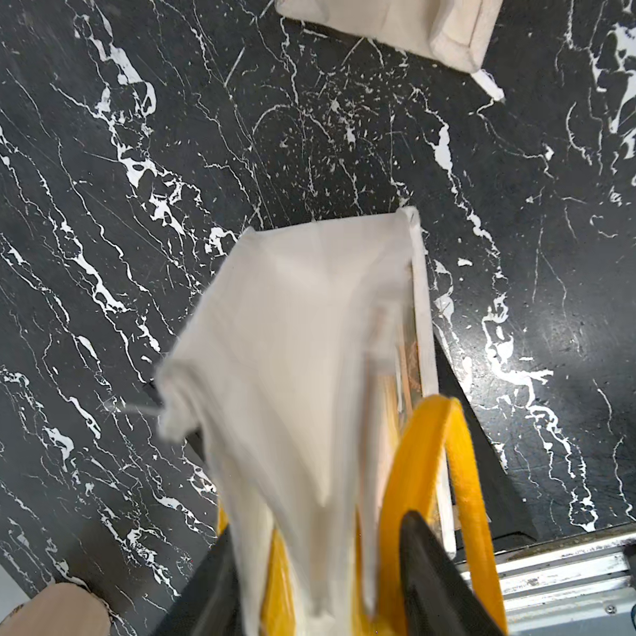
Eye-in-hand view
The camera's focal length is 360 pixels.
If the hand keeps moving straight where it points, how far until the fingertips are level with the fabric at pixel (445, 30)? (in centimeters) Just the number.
22.4
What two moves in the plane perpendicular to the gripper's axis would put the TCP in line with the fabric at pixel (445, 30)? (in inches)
right by 2.9, up by 5.7
